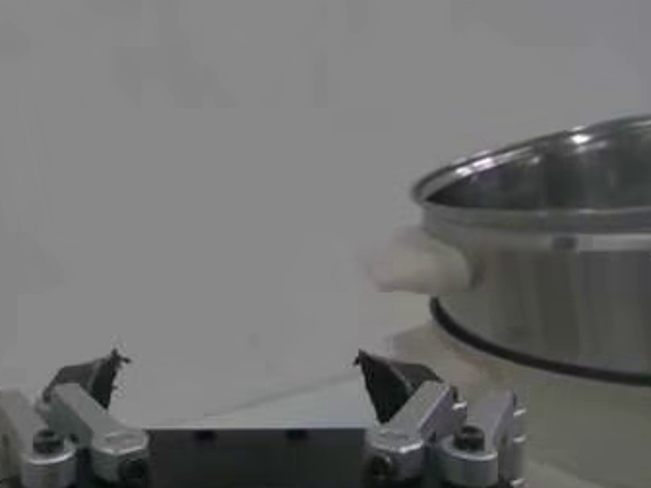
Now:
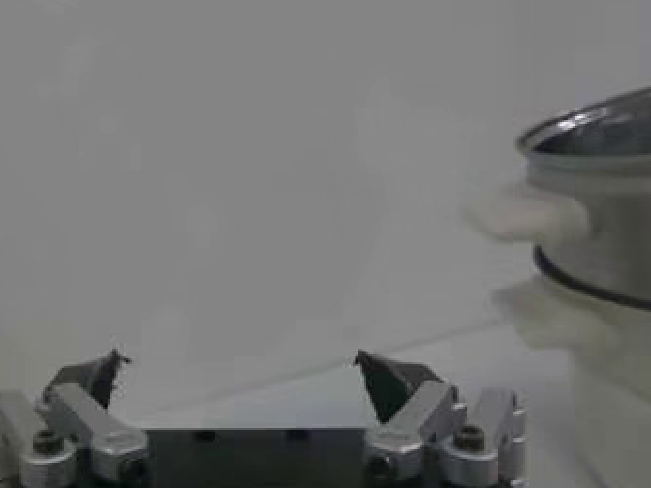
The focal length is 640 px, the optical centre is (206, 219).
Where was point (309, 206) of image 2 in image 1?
[228, 241]
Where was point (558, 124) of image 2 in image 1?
[456, 171]
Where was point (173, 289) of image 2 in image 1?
[89, 323]
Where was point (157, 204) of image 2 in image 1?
[74, 236]
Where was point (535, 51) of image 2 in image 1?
[450, 93]
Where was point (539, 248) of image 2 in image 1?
[434, 294]
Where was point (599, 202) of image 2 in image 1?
[481, 254]
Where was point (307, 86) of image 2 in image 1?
[227, 121]
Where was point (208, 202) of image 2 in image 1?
[126, 235]
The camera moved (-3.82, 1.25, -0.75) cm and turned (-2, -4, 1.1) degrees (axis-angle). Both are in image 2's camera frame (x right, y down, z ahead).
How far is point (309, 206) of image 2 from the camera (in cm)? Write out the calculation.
Match in image 1: (228, 241)
Lens distortion: small
Without the rotation = (228, 241) rotated by (2, 4, -1.1) degrees = (273, 218)
Parallax in x = 273 - 309 = -36 px
Pixels from centre = 273 - 206 = 67 px
Depth = (focal length · move right - pixels from centre · move ahead) / parallax = (640 · (-3.82) - 67 · (-0.75)) / (-36) = (-2444.8 - (-50.25)) / (-36) = -2394.55 / (-36) = 66.5 cm
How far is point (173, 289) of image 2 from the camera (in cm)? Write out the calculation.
Match in image 1: (89, 323)
Lens distortion: small
Without the rotation = (89, 323) rotated by (2, 4, -1.1) degrees = (137, 301)
Parallax in x = 137 - 173 = -36 px
Pixels from centre = 137 - 206 = -69 px
Depth = (focal length · move right - pixels from centre · move ahead) / parallax = (640 · (-3.82) - (-69) · (-0.75)) / (-36) = (-2444.8 - 51.75) / (-36) = -2496.55 / (-36) = 69.3 cm
